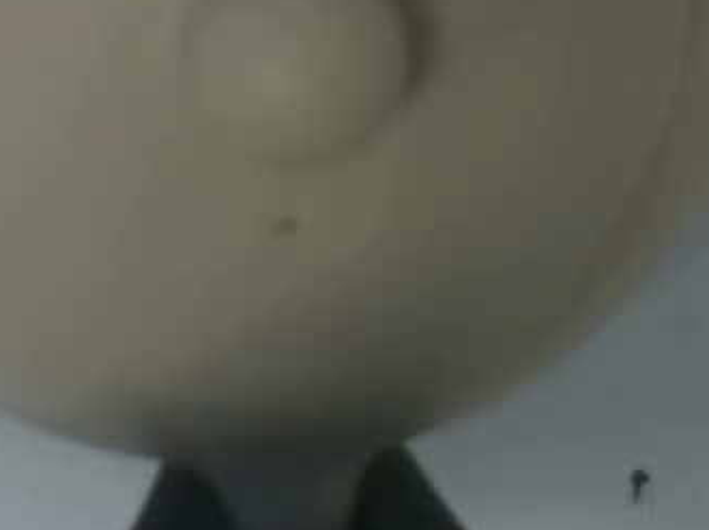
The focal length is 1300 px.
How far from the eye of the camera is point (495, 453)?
0.637 ft

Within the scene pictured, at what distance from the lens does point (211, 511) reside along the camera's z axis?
4.10 inches

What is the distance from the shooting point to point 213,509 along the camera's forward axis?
105 mm

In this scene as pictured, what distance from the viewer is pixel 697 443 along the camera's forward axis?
0.660 ft

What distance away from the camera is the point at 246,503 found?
0.364ft

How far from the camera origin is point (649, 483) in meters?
0.201

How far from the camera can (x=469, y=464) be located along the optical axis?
0.636 ft

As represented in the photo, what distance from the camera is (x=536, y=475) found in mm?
197

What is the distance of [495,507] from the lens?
19.6 cm

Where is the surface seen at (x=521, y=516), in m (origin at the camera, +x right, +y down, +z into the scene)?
(0.024, 0.036, 0.198)
